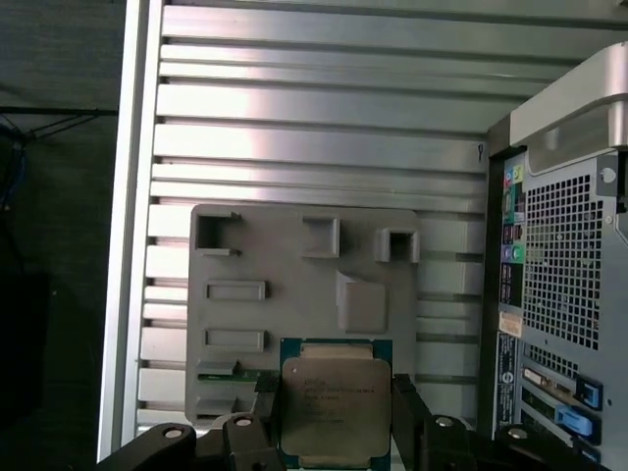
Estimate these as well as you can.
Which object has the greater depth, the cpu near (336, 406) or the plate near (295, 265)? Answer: The plate.
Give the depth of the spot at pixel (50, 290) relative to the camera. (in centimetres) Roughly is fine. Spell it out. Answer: One hundred twenty-three centimetres.
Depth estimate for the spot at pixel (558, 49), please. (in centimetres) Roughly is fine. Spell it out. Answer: Thirty-eight centimetres.
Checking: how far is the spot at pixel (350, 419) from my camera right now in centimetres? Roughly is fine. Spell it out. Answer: Fifteen centimetres.
